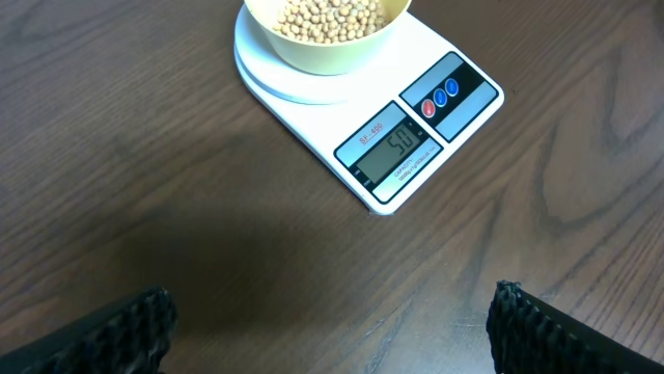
Measure how far the scale at pixel x=425, y=114 sits above or below the gripper's centerline in the wrist view. In centimetres, please. Digits only. Positive means up.
+0.8
State the lateral offset of the scale at pixel x=425, y=114 with respect to the gripper tips. In centimetres, please. Digits only. Use signs: + is right.
+7.2
What is the forward (approach-axis) distance from the jaw tips to the scale at pixel x=425, y=114, in centimetres? Digits only.
19.1
